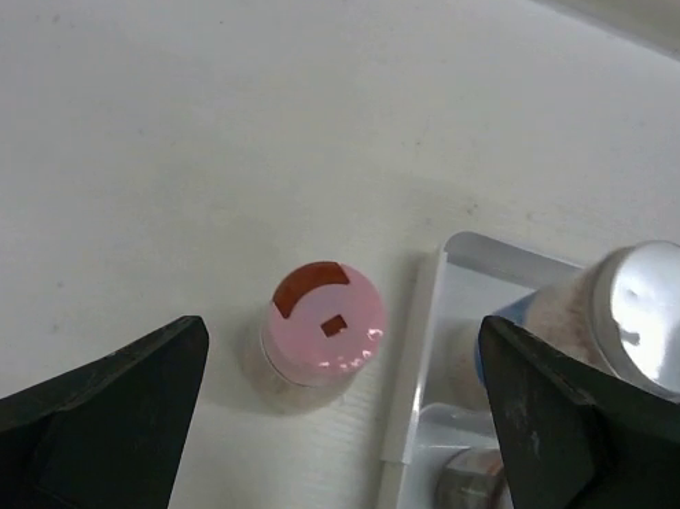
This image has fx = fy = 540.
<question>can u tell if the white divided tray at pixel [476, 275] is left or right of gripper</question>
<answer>right</answer>
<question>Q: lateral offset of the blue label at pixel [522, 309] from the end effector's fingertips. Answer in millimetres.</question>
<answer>right: 81mm</answer>
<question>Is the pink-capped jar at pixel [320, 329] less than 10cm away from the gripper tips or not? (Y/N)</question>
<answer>Y</answer>
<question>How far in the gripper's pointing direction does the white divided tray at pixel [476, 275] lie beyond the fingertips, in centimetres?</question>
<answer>13.7cm</answer>
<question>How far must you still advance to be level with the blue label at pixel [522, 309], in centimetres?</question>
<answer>6.2cm</answer>
